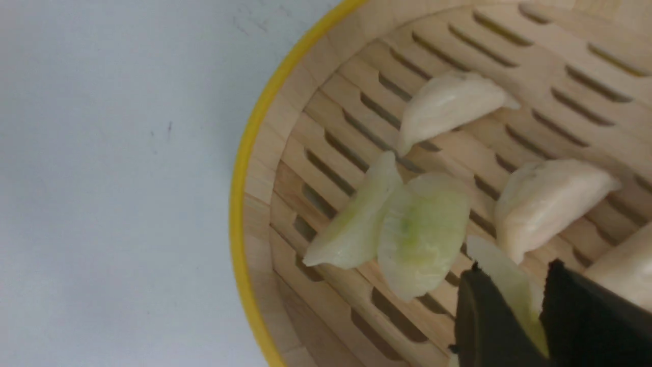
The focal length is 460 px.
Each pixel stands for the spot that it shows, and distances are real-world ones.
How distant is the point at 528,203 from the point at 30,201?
13.49 inches

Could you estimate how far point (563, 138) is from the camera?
8.13 inches

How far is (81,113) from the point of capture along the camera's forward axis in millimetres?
354

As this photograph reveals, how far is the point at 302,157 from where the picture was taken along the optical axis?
24.1 cm

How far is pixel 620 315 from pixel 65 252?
1.093 feet

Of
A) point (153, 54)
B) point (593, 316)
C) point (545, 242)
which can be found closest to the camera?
point (593, 316)

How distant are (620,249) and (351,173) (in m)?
0.117

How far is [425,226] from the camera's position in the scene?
194mm

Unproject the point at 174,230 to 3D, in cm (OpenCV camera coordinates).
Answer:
(-10.3, 2.4, 29.5)

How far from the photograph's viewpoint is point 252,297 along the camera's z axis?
200 millimetres

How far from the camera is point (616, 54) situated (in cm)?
20.6

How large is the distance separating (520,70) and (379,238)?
10.6cm

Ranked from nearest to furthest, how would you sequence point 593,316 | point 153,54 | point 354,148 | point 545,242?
point 593,316, point 545,242, point 354,148, point 153,54

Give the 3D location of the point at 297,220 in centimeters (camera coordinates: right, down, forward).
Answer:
(-1.9, 1.4, 23.4)

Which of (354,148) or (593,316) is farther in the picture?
(354,148)

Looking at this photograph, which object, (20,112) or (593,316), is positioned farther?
(20,112)

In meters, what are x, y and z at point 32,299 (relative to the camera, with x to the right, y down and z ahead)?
(-0.207, 0.074, 0.317)

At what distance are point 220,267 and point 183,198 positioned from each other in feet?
0.183

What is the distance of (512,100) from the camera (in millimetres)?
218

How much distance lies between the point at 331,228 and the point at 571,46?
13.9 centimetres

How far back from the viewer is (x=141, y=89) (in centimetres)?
34.0

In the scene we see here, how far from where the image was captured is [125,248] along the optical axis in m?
0.303
